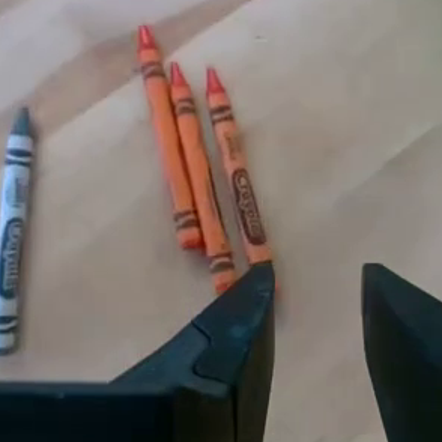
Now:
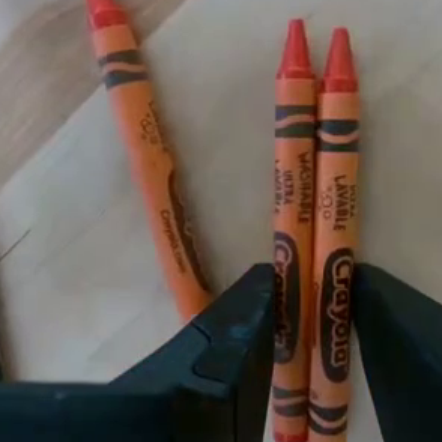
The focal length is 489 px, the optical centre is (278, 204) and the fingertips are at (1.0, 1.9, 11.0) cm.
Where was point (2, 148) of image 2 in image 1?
[60, 110]
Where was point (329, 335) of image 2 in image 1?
[244, 218]
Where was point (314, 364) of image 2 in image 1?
[238, 235]
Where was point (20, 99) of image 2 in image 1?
[80, 84]
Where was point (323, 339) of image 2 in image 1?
[242, 221]
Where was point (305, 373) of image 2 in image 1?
[231, 240]
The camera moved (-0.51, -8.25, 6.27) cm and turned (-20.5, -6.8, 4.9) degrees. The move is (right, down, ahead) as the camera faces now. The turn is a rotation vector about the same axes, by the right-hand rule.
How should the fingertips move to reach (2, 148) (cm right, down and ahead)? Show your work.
Same point in image 1: (60, 110)
Lens distortion: small
With the camera's turn undone = (60, 110) rotated by (20.5, 6.8, -4.9) degrees = (87, -64)
Parallax in y = -64 - 148 = -212 px
Pixels from centre = -64 - 204 = -268 px
Depth = (focal length * move down - pixels from centre * move ahead) / parallax = (489 * (-8.25) - (-268) * 6.27) / (-212) = (-4034.25 - (-1680.36)) / (-212) = -2353.89 / (-212) = 11.1 cm
Right of the camera = (x - centre x) * depth / focal length = (2 - 278) * 11.1 / 489 = -6.3 cm
Down from the camera = (y - centre y) * depth / focal length = (148 - 204) * 11.1 / 489 = -1.3 cm
From the fingertips = (right, down, depth) - fingertips = (-6.3, -1.3, 11.1) - (1.0, 1.9, 11.0) = (-7.3, -3.2, 0.1) cm
Between the fingers? no
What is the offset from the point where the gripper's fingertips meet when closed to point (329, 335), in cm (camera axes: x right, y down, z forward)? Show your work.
Same point in image 1: (244, 218)
Lens distortion: small
With the camera's turn undone = (244, 218) rotated by (20.5, 6.8, -4.9) degrees = (296, 38)
Parallax in y = 38 - 335 = -297 px
Pixels from centre = 38 - 204 = -166 px
Depth = (focal length * move down - pixels from centre * move ahead) / parallax = (489 * (-8.25) - (-166) * 6.27) / (-297) = (-4034.25 - (-1040.82)) / (-297) = -2993.43 / (-297) = 10.1 cm
Right of the camera = (x - centre x) * depth / focal length = (329 - 278) * 10.1 / 489 = 1.1 cm
Down from the camera = (y - centre y) * depth / focal length = (335 - 204) * 10.1 / 489 = 2.7 cm
From the fingertips = (right, down, depth) - fingertips = (1.1, 2.7, 10.1) - (1.0, 1.9, 11.0) = (0.1, 0.8, -0.9) cm
Between the fingers? yes
